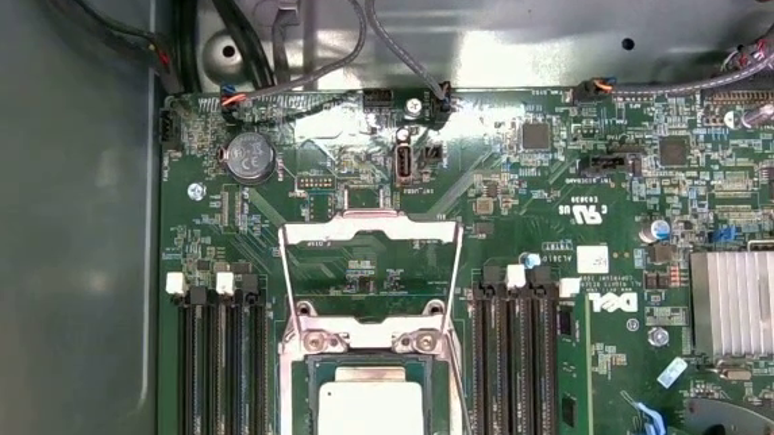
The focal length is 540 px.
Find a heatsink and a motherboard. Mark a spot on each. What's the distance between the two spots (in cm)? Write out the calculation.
Heatsink: pixel (731, 281), depth ≈ 21.3 cm
Motherboard: pixel (546, 261), depth ≈ 22.5 cm
Offset in the image plane ≈ 7.1 cm
Depth offset = 22.5 − 21.3 = 1.2 cm
Distance = √(offset in the image plane² + depth offset²) = √(7.1² + 1.2²) = 7.2 cm
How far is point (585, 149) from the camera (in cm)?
22.8
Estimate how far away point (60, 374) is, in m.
0.161
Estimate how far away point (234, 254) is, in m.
0.230
